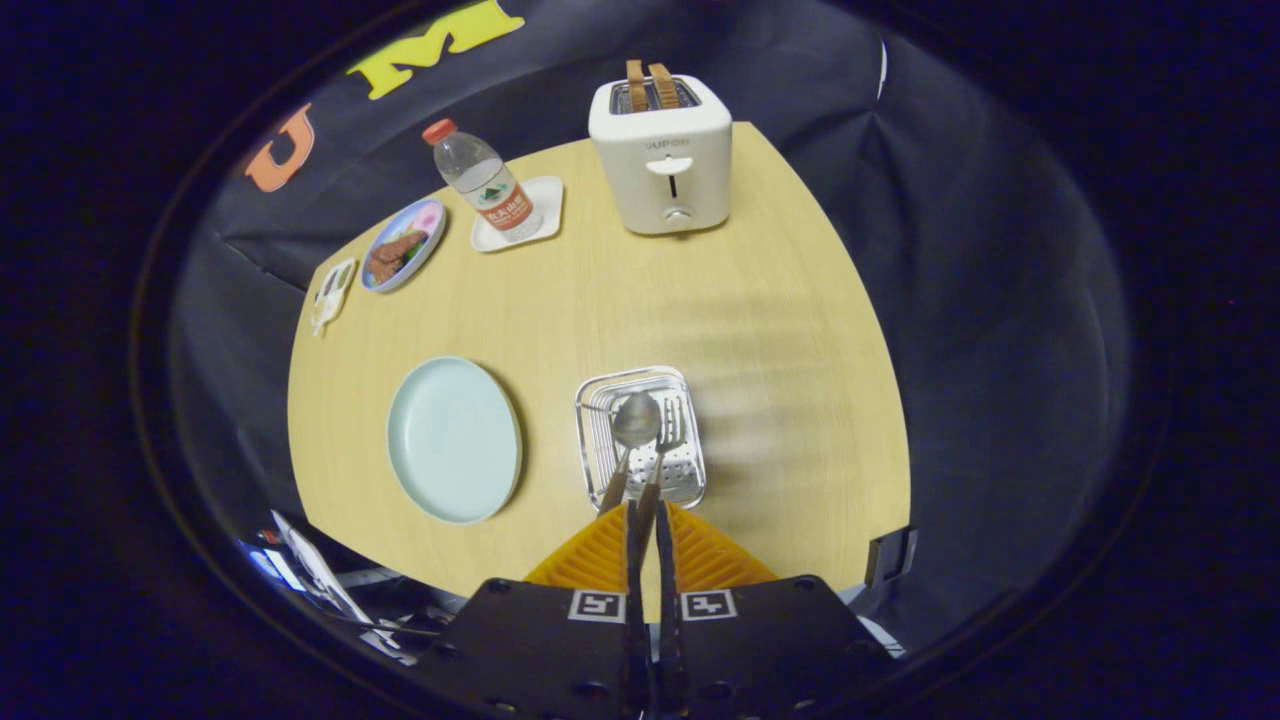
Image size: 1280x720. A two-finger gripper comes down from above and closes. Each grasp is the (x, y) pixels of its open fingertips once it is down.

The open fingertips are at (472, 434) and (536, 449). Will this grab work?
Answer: Yes

